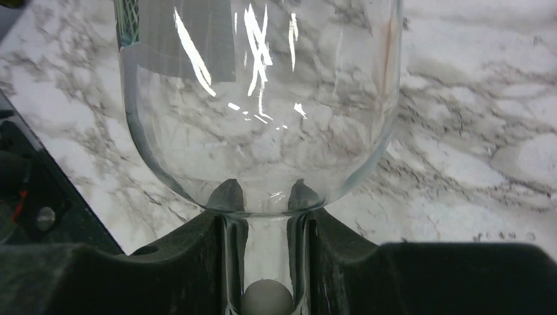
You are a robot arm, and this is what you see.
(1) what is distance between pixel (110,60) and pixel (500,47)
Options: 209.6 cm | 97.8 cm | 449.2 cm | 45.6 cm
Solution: 45.6 cm
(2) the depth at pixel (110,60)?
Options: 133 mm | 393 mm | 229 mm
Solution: 393 mm
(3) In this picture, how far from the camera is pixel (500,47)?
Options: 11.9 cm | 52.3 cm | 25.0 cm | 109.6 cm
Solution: 25.0 cm
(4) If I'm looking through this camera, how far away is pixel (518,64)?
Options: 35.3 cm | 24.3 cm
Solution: 24.3 cm
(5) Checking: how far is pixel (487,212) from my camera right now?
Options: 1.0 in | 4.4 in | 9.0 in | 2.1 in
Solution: 9.0 in
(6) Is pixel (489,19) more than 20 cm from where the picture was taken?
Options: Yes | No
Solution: Yes
